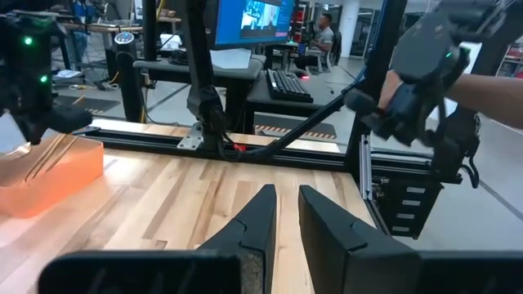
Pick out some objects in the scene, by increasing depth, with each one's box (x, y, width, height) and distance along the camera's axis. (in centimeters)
- orange bin: [0, 136, 104, 82], 41.5 cm
- computer monitor: [206, 0, 90, 50], 87.0 cm
- black keyboard: [266, 69, 47, 34], 107.7 cm

